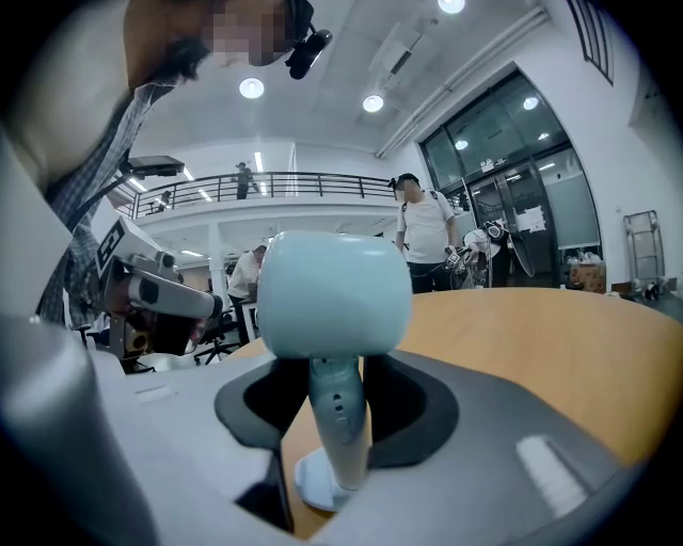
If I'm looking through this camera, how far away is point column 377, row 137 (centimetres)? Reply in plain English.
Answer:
Its depth is about 361 centimetres.
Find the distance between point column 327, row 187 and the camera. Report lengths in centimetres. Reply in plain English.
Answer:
It's 345 centimetres away.
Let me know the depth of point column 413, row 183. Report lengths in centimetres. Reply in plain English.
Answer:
It's about 114 centimetres away.
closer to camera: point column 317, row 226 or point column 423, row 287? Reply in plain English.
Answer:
Point column 423, row 287 is the nearer one.
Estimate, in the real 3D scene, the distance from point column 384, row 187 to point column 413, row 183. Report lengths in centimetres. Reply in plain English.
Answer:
It comes to 315 centimetres.
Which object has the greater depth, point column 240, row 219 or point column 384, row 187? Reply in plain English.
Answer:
That would be point column 384, row 187.
